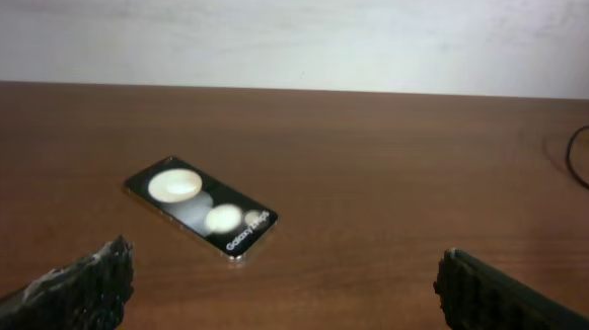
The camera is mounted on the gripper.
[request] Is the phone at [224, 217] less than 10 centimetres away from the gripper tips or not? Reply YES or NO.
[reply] NO
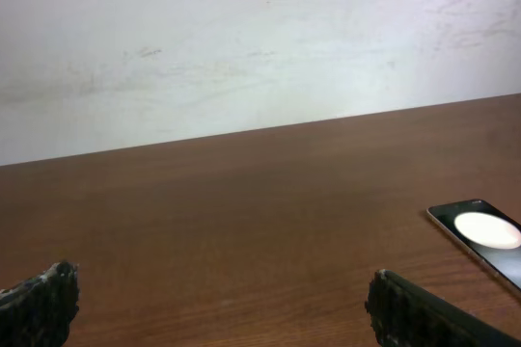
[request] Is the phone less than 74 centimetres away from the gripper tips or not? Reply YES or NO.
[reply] YES
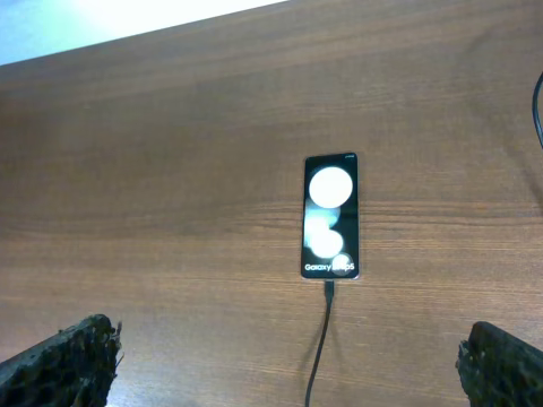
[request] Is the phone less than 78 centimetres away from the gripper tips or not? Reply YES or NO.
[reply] YES
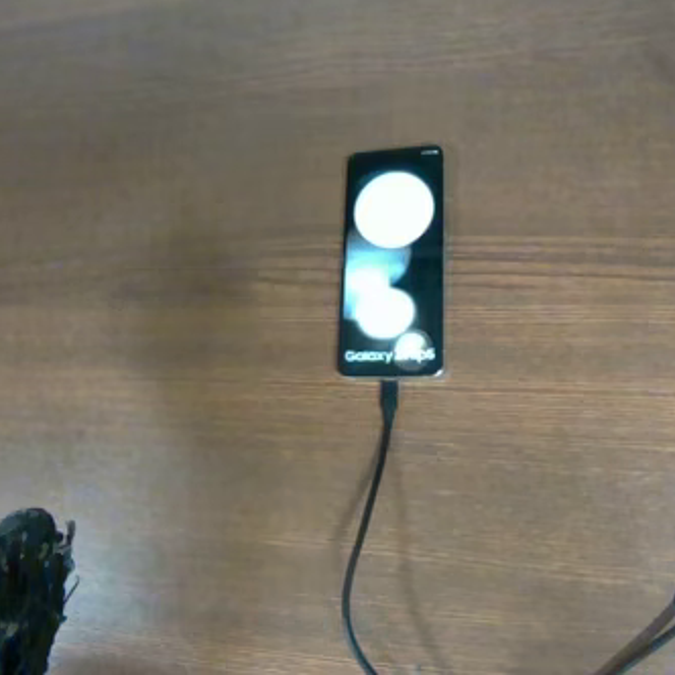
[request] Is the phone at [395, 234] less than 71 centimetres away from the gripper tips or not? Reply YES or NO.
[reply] YES
